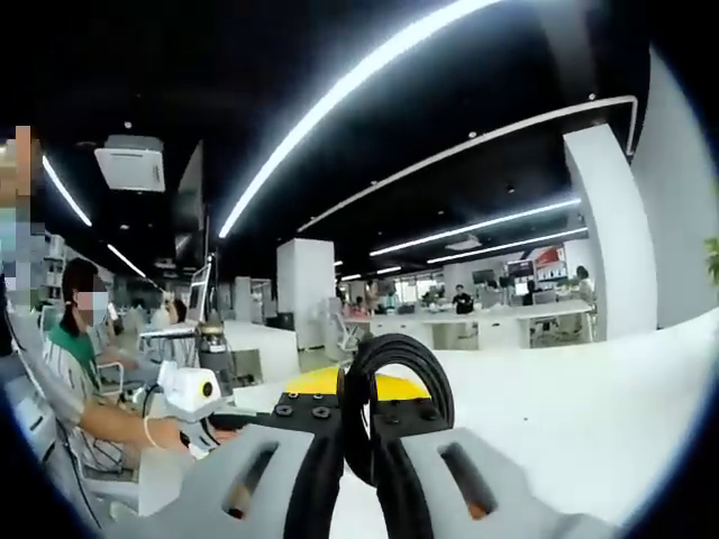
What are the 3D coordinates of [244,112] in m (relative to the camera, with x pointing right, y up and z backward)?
(-1.145, 1.592, -1.823)

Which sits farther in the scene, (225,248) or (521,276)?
(225,248)

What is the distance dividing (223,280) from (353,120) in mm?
4538

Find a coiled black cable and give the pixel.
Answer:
(433, 370)

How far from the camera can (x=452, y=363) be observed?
2.641 feet

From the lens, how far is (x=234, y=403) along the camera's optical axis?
455 mm

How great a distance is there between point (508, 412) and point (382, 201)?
389.1 cm

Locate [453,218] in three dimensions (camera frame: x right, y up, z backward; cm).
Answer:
(191.1, 102.4, -439.7)

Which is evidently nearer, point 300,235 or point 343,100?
point 343,100

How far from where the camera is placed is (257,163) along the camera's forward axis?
2.651 m

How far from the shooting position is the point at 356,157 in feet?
9.236

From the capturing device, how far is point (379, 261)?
16.992 feet

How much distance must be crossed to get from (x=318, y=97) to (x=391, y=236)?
3677 millimetres

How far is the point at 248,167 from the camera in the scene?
8.897 ft

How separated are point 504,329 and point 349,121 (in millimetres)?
2684

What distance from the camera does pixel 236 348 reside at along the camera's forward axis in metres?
1.905

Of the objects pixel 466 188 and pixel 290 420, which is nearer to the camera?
pixel 290 420

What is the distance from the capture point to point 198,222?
2.194 feet
